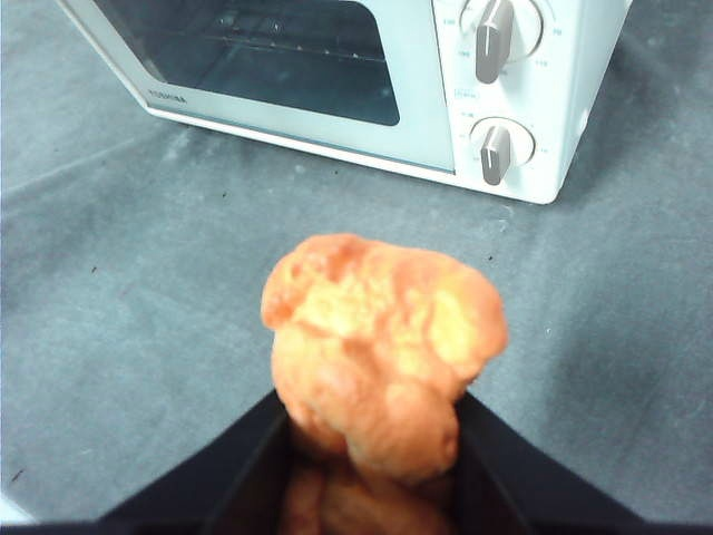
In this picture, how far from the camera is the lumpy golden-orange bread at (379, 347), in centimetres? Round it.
9 centimetres
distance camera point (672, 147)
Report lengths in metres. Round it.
0.35 metres
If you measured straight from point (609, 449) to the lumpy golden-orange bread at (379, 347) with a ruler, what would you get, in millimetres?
235 millimetres
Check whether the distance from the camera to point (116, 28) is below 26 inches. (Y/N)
Y
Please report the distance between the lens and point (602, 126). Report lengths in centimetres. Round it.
37 centimetres
